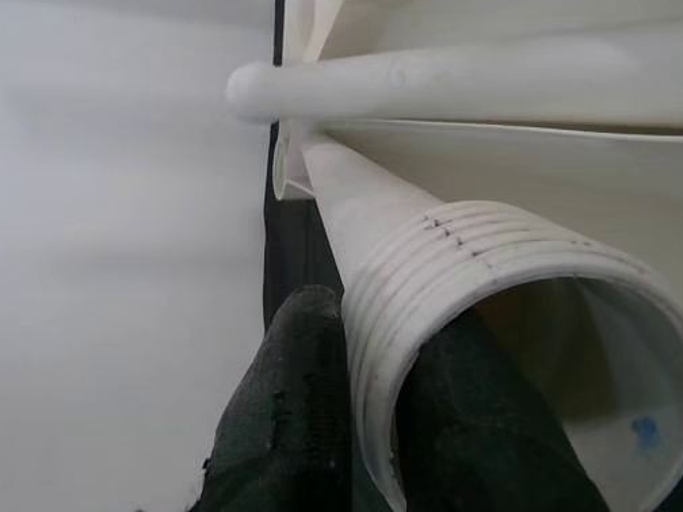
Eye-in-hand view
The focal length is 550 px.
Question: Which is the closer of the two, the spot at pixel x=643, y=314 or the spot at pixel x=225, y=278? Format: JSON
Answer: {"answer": "spot at pixel x=643, y=314"}

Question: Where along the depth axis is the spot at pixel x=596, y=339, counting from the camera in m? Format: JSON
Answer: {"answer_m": 0.09}

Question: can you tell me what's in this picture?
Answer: two dark gripper fingers are holding the rim of a white, hollow tube with a ridged end, with other white plastic-looking parts behind it and a plain pale surface on the left.

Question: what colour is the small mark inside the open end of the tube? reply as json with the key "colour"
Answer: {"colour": "blue"}

